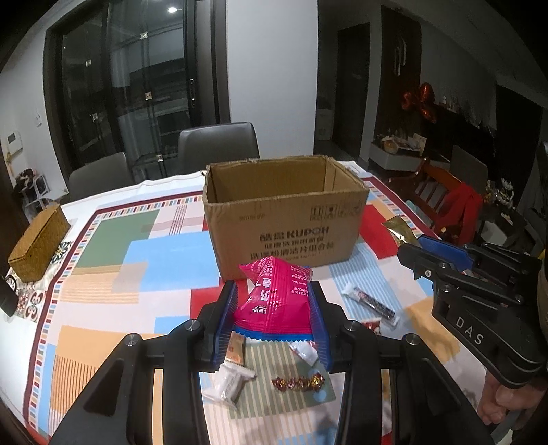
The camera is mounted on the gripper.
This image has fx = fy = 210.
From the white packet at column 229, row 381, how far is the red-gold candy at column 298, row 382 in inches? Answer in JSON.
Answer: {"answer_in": 3}
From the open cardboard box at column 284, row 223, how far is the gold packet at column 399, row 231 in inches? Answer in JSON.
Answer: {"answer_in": 6}
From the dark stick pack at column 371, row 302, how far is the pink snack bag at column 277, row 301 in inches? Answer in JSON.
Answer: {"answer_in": 10}
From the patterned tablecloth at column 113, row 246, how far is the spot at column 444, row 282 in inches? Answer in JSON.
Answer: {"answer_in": 23}
